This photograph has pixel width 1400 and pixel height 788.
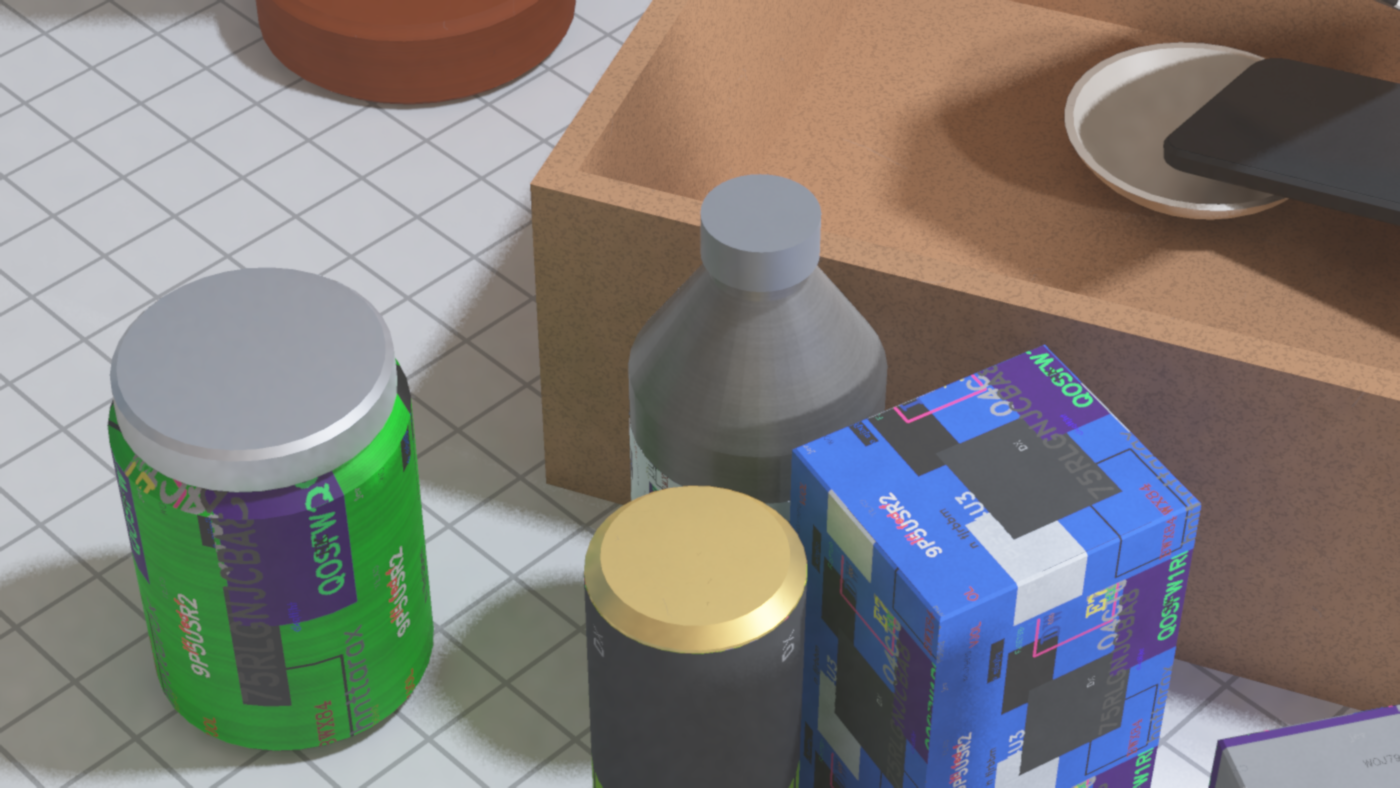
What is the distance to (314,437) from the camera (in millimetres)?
715

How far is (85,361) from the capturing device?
2.984ft

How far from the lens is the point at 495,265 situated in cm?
94.3

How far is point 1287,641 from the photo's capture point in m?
0.797

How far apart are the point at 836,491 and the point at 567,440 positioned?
185 mm

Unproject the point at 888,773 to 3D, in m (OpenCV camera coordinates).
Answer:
(0.048, 0.096, 0.714)

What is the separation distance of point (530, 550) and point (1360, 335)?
11.08 inches

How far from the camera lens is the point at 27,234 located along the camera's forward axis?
0.955 m

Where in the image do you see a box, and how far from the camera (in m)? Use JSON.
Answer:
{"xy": [988, 589], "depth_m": 0.660}

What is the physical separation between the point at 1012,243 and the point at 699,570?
31.8cm

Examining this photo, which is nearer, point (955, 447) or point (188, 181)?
point (955, 447)

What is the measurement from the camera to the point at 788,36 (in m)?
0.968

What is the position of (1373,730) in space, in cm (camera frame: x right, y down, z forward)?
(14.1, 7.0, 58.7)

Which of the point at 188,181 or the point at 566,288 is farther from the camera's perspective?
the point at 188,181

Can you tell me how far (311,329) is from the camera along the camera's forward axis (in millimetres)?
744

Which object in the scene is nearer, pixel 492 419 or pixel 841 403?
pixel 841 403

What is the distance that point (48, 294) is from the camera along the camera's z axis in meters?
0.933

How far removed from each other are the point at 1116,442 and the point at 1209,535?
3.84 inches
